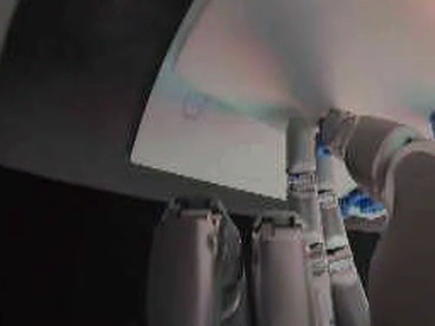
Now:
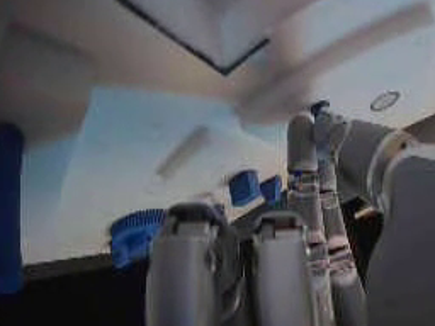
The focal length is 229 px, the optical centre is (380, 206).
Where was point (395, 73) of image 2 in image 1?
out of view
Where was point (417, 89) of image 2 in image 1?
out of view
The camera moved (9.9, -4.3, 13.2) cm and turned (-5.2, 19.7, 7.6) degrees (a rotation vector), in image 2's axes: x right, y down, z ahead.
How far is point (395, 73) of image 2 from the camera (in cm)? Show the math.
In image 1: out of view, so can't triangulate
Depth by eye ~ 13.7 cm
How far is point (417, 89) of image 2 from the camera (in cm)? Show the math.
In image 1: out of view, so can't triangulate
Depth by eye ~ 17.6 cm
